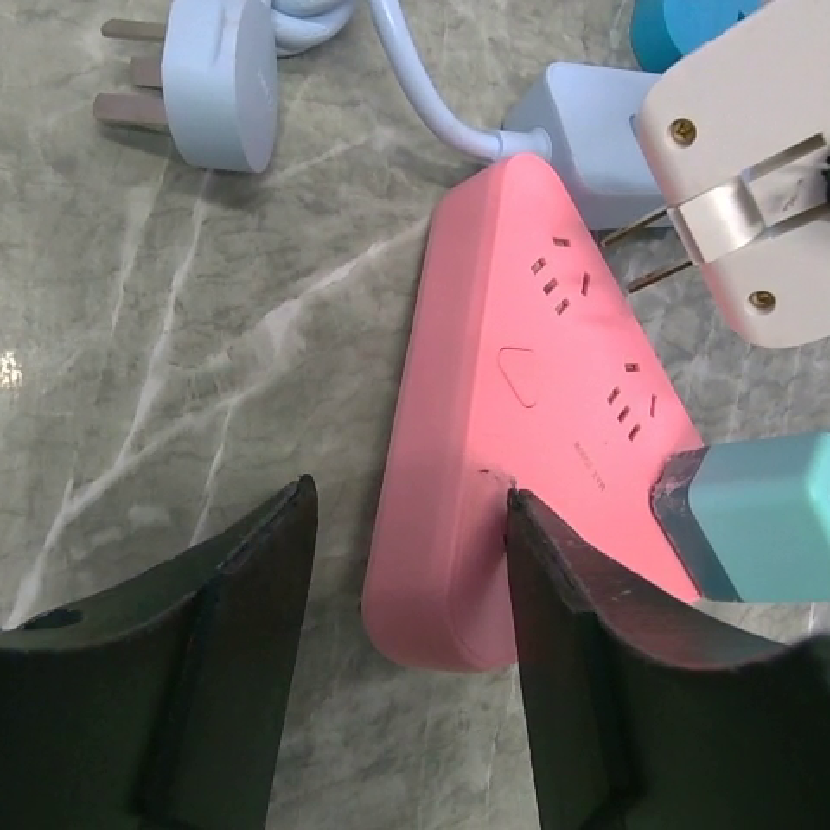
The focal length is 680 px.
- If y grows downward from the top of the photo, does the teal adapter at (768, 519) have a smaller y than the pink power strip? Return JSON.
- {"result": "no"}
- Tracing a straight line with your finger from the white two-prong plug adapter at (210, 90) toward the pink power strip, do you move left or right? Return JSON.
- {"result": "right"}
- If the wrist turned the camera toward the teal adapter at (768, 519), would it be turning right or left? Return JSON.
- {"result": "right"}
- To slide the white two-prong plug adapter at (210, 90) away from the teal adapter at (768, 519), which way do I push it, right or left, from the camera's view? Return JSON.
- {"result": "left"}
